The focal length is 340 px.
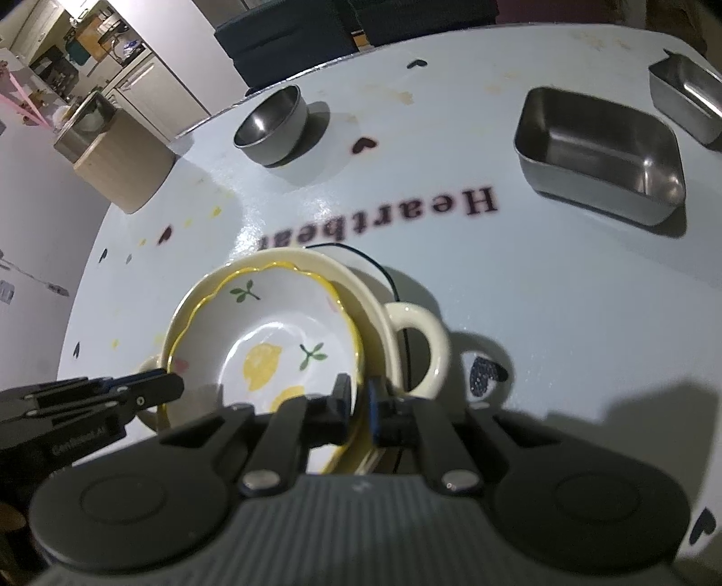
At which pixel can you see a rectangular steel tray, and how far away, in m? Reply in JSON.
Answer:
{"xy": [600, 153], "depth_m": 0.217}

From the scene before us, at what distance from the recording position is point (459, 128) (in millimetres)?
283

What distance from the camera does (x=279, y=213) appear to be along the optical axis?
1.066 ft

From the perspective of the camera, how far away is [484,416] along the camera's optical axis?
0.081 metres

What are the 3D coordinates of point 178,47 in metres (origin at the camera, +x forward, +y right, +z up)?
(1.394, -1.134, 1.625)

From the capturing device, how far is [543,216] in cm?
22.0

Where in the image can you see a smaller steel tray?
[688,97]

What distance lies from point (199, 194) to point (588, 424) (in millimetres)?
496

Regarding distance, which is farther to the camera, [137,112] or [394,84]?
[137,112]

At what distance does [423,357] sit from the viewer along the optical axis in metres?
0.210

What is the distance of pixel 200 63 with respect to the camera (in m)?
1.549

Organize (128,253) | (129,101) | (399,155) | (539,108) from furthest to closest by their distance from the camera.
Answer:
(129,101) > (128,253) > (399,155) > (539,108)

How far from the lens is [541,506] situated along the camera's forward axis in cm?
4.4

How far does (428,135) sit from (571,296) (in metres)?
0.203

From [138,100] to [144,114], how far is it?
0.146 meters

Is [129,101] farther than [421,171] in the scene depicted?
Yes

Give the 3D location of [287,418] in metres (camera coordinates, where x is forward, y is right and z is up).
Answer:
(0.082, -0.018, -0.029)

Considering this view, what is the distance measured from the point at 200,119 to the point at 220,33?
1.658m

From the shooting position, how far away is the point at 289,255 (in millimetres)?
175
